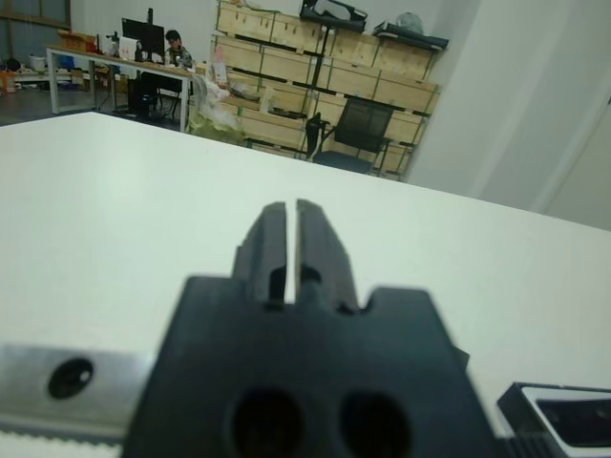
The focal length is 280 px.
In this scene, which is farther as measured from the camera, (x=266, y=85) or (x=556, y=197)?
(x=266, y=85)

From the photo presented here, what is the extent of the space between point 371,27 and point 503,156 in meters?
1.873

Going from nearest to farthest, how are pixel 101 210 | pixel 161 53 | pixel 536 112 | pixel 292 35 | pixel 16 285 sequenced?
pixel 16 285 < pixel 101 210 < pixel 536 112 < pixel 292 35 < pixel 161 53

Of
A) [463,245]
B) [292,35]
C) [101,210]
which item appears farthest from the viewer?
[292,35]

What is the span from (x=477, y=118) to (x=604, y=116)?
84.5cm

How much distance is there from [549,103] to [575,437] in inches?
113.85

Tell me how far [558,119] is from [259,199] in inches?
111.65

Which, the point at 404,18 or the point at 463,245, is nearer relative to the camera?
the point at 463,245

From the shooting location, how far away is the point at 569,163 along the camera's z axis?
2.176m

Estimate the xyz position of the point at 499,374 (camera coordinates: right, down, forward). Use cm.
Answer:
(15.5, 10.6, 20.4)

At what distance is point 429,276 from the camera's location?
31.1cm

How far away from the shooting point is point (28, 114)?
9.093 feet

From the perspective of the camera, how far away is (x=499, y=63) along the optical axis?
2.143 metres

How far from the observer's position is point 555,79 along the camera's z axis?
2.036m

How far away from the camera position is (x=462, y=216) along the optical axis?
54.5cm

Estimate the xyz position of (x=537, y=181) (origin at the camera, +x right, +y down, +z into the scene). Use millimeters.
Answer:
(2058, -402, 2310)

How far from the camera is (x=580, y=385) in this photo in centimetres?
21.0

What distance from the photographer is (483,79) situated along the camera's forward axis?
2222 mm

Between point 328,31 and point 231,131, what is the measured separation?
4.559 feet

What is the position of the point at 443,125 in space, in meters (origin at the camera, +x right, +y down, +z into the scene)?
(1.340, -0.909, 2.440)

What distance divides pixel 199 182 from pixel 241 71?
9.625 ft

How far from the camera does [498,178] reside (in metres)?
2.413

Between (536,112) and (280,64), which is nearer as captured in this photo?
(536,112)
